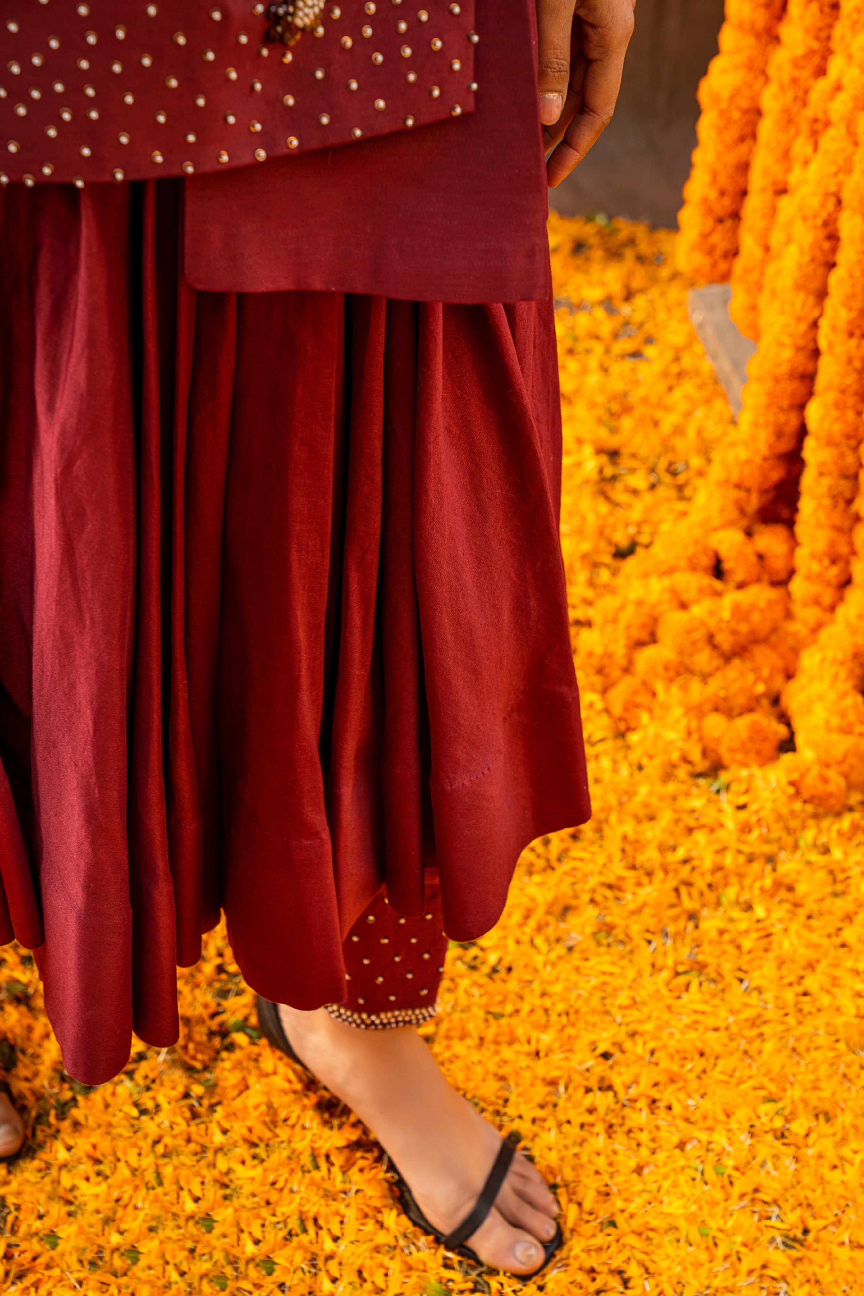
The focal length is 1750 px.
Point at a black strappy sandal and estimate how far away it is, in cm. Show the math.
Pixel: (402, 1187)
Endpoints: (257, 1003), (542, 1270)
Apparent size = √((542 - 257)² + (1270 - 1003)²) = 391 px
Real size ≈ 22.8 cm
Distance = focal length · real size / apparent size = 1750 · 22.8 / 391 = 102.0 cm
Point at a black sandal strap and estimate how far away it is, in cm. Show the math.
Pixel: (483, 1198)
Endpoints: (452, 1250), (513, 1146)
Apparent size = √((513 - 452)² + (1250 - 1146)²) = 121 px
Real size ≈ 7.0 cm
Distance = focal length · real size / apparent size = 1750 · 7.0 / 121 = 101.2 cm
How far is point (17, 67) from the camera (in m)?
0.688
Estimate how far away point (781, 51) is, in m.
1.237
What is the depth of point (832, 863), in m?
1.237
